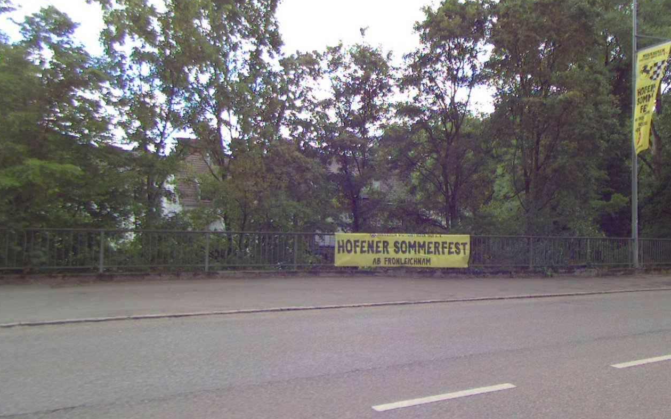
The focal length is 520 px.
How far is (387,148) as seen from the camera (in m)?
20.4

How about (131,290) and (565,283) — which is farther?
(565,283)

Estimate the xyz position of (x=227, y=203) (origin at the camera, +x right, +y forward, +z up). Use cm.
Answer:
(-353, 1761, 18)

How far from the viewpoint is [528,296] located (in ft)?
34.1

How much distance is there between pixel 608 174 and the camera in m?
23.8

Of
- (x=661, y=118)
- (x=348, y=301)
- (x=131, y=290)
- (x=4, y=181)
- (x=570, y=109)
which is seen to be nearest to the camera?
(x=348, y=301)

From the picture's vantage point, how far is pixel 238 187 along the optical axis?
16.2 metres

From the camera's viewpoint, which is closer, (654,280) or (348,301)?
(348,301)

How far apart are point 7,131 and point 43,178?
1375 millimetres

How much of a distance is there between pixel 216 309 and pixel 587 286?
28.6 ft

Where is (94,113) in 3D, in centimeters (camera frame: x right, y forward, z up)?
(-627, 1439, 241)

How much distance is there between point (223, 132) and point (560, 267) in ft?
39.8

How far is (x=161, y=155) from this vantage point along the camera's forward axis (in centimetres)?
1445

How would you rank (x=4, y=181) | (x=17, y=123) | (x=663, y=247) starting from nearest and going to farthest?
(x=4, y=181)
(x=17, y=123)
(x=663, y=247)

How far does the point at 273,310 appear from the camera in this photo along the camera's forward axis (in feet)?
26.6

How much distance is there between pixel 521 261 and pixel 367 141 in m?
6.35

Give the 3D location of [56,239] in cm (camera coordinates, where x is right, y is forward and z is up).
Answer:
(-700, 1383, -73)

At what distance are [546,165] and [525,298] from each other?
7067 mm

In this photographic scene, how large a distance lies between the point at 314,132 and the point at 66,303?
11.4 metres

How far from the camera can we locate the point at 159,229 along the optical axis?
14421mm

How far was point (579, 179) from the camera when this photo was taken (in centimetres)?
1708

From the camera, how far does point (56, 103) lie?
571 inches
